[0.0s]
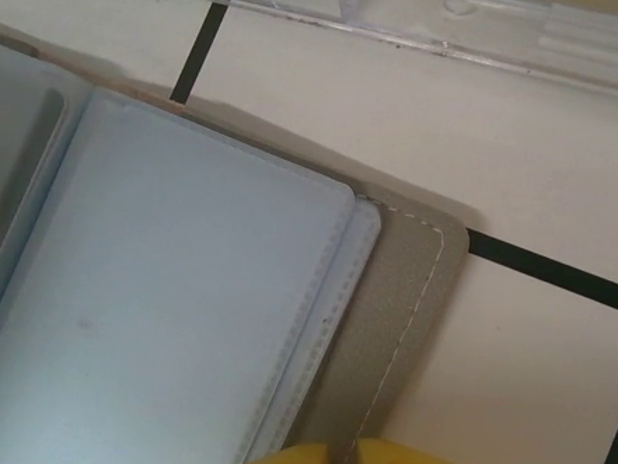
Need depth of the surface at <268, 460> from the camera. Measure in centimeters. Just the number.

8.1

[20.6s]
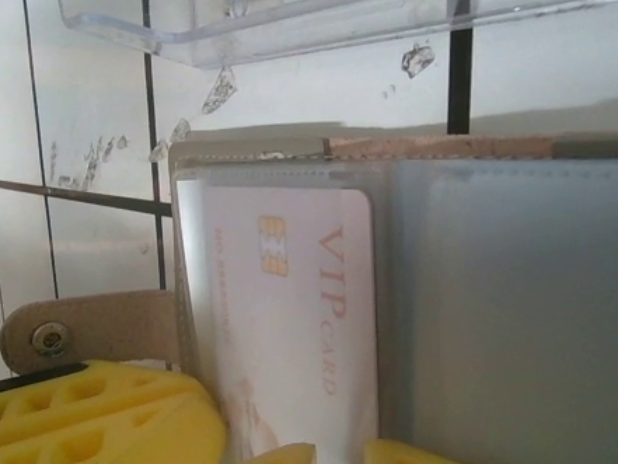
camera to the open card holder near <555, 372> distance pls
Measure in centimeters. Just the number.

6.8

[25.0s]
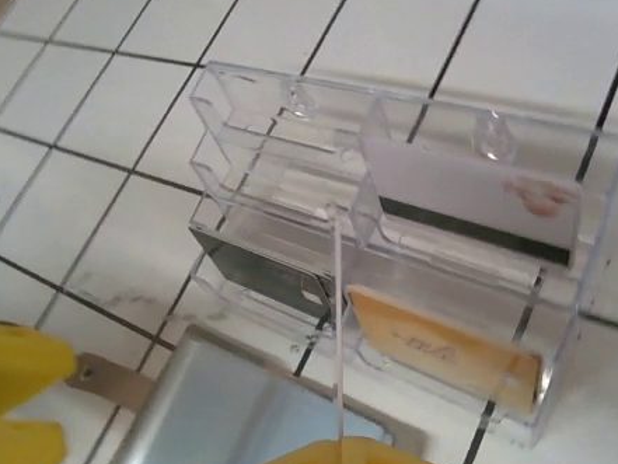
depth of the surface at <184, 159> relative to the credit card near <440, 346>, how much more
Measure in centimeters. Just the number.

16.8

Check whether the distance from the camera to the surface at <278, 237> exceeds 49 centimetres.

Nope.

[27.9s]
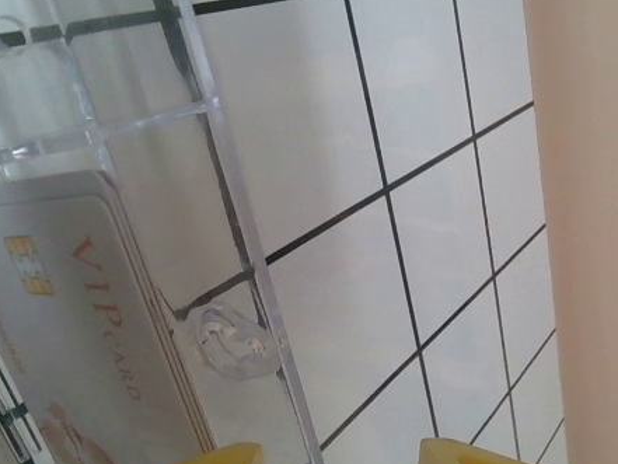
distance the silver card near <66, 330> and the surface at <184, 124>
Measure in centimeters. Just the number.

11.9

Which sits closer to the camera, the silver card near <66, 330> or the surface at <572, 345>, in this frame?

silver card near <66, 330>

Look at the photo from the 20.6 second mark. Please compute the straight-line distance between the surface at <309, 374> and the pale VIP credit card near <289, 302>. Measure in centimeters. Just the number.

1.4

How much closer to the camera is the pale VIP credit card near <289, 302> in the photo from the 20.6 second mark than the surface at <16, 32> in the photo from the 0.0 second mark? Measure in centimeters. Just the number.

2.7

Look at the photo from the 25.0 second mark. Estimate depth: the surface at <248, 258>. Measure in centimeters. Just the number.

28.5

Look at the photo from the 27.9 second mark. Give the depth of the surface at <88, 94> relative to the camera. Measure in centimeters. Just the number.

17.8

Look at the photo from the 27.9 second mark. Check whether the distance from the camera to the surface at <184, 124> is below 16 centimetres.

Nope.

